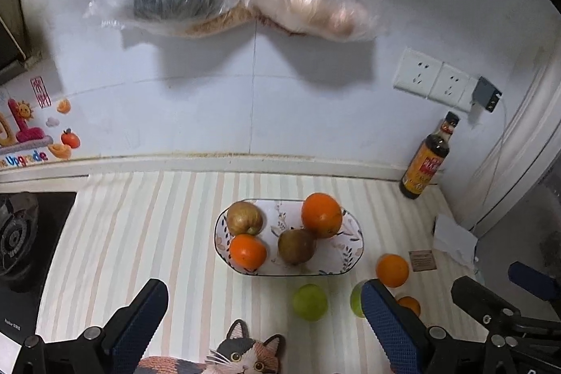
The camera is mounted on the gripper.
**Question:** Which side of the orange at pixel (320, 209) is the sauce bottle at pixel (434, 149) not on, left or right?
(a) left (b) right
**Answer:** (a) left

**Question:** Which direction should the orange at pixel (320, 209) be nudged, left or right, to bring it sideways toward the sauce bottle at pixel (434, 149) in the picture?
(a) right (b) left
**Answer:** (a) right

